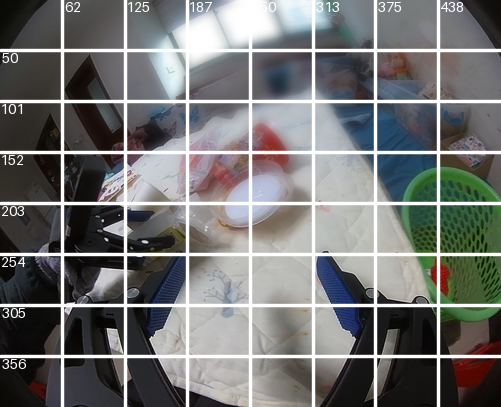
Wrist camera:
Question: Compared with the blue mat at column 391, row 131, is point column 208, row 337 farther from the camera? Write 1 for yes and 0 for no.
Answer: 0

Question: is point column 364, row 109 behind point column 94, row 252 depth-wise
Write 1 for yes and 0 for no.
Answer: 1

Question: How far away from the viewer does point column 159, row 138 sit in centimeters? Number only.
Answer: 171.0

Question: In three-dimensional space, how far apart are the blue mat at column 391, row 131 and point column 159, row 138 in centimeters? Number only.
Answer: 193.5

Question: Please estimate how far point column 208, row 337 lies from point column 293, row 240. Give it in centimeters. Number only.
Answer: 13.9

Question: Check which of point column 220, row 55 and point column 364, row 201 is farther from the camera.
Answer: point column 220, row 55

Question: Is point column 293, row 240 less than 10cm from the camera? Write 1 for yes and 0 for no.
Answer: 0

